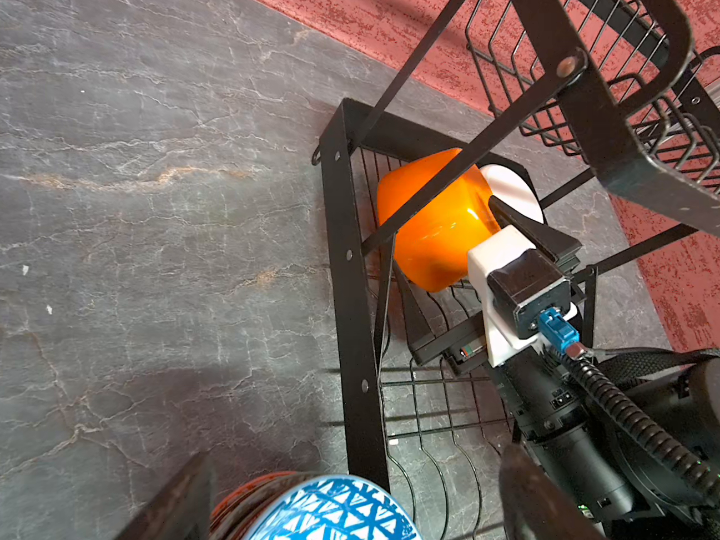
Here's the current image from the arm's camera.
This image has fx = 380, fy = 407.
Q: In this image, is the ribbed black hose at 651,436 less than 20 cm from the tips of the fingers? Return a boolean.
A: True
Q: What's the straight-line gap from fingertip to the orange bowl at 437,240? Roughly is fine.
A: 23 cm.
